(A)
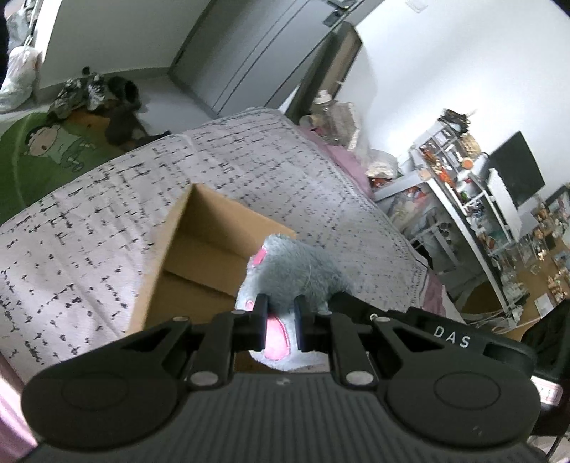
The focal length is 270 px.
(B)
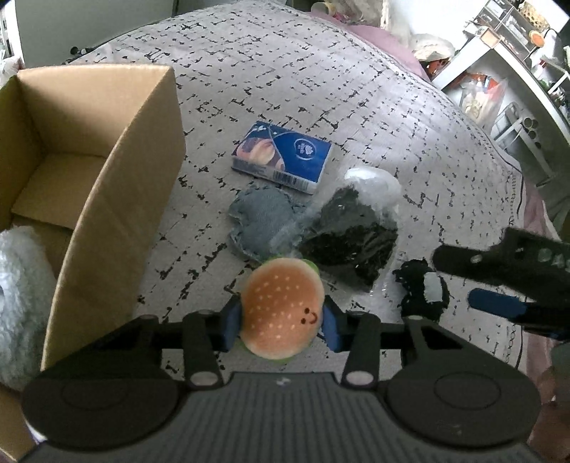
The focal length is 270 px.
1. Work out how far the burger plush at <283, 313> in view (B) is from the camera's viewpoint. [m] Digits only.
0.122
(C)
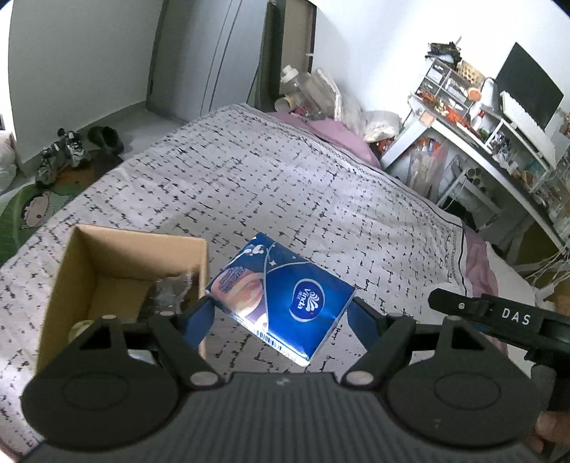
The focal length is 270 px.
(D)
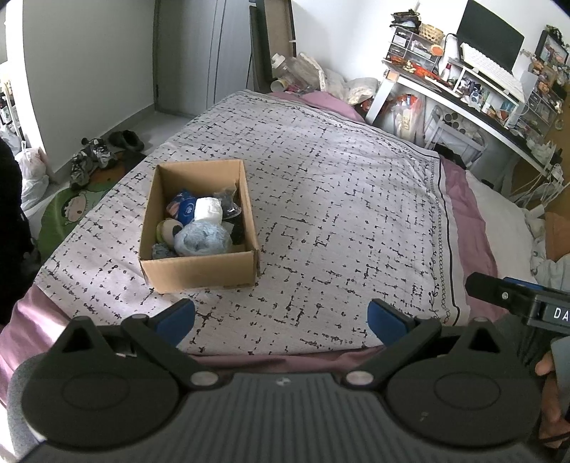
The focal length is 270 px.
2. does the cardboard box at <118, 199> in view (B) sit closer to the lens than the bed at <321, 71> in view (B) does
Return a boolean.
True
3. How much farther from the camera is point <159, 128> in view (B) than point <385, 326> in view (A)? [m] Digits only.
0.035
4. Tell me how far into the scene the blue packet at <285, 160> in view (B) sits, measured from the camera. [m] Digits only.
0.197
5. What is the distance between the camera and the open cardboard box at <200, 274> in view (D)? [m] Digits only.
0.333
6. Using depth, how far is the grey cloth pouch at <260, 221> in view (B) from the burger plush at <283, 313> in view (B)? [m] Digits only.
0.075
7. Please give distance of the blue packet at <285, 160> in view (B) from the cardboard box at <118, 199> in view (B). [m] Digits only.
0.131
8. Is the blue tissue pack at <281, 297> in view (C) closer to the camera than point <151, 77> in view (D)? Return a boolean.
True
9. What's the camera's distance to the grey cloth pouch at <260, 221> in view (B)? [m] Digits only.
0.179
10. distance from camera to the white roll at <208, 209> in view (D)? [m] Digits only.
0.397
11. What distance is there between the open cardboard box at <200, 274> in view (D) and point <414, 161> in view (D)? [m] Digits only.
0.724
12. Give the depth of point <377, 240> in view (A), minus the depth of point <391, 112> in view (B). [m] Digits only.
0.387
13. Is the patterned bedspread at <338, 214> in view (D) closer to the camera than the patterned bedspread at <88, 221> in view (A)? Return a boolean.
False
